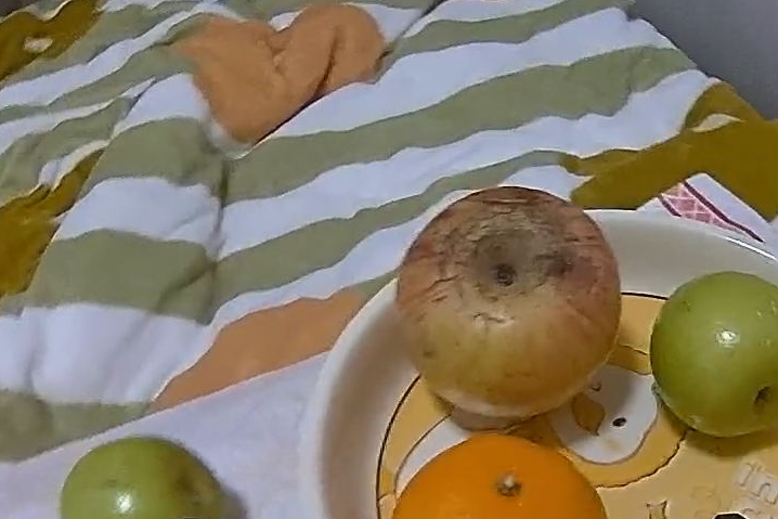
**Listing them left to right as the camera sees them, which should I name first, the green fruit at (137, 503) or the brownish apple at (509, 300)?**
The green fruit

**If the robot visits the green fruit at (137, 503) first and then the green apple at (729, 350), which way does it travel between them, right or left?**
Right

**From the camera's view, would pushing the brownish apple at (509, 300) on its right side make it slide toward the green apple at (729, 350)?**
No

